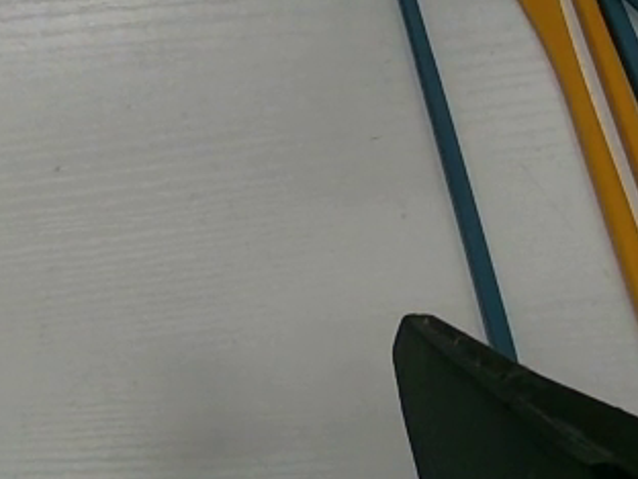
(1) Does the gap between the lens and the spot at pixel 528,351 exceed 0.6 m?
A) No
B) Yes
Solution: A) No
(2) What's the length of the vector from the spot at pixel 420,11 to the spot at pixel 121,346?
A) 0.07 m
B) 0.29 m
C) 0.58 m
D) 0.14 m
Solution: D) 0.14 m
(3) For this image, determine the depth of the spot at pixel 80,168.
A) 0.08 m
B) 0.12 m
C) 0.25 m
D) 0.17 m
Solution: C) 0.25 m
(4) For this image, determine the depth of the spot at pixel 358,195.
A) 0.26 m
B) 0.08 m
C) 0.15 m
Solution: A) 0.26 m
(5) distance camera the spot at pixel 477,103
A) 0.26 m
B) 0.89 m
C) 0.48 m
Solution: A) 0.26 m
(6) how far away is the spot at pixel 86,238 from the spot at pixel 358,195
A) 0.51 m
B) 0.29 m
C) 0.16 m
D) 0.09 m
Solution: D) 0.09 m
(7) Find the depth of the spot at pixel 420,11.
A) 0.26 m
B) 0.52 m
Solution: A) 0.26 m
